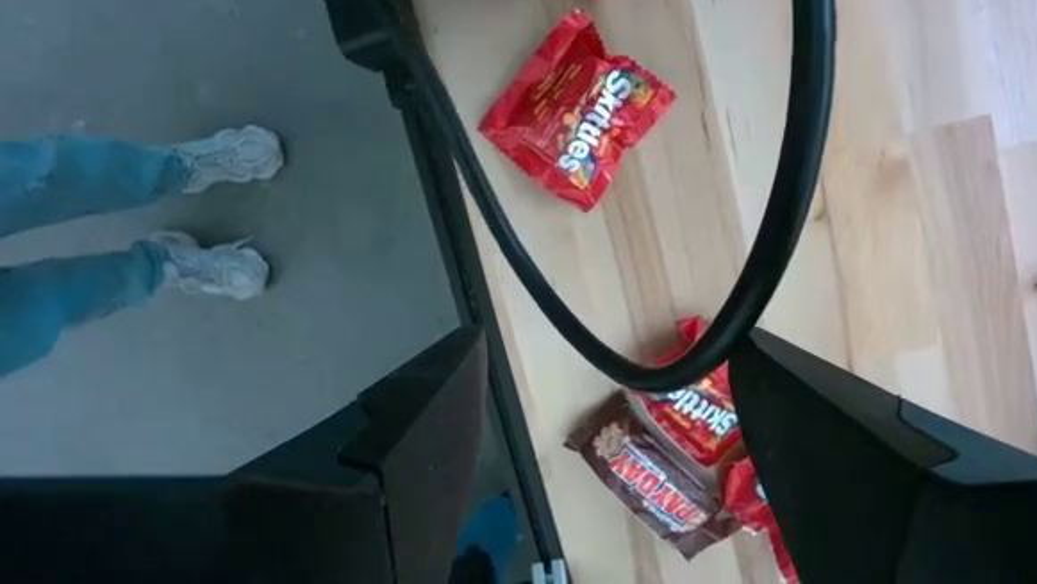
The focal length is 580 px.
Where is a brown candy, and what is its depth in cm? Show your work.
Pixel: (664, 495)
Opposite edges: (591, 417), (711, 544)
Apparent size = sqrt((711 - 591)^2 + (544 - 417)^2) = 175 px
Real size ≈ 9.6 cm
Depth = focal length * real size / apparent size = 580 * 9.6 / 175 = 31.8 cm
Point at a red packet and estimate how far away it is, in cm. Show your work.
Pixel: (580, 104)
Opposite edges: (528, 175), (621, 55)
Apparent size = sqrt((621 - 528)^2 + (175 - 55)^2) = 152 px
Real size ≈ 7.6 cm
Depth = focal length * real size / apparent size = 580 * 7.6 / 152 = 29.0 cm
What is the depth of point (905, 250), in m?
0.304
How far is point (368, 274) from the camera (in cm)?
118.8
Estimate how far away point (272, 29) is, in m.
1.139
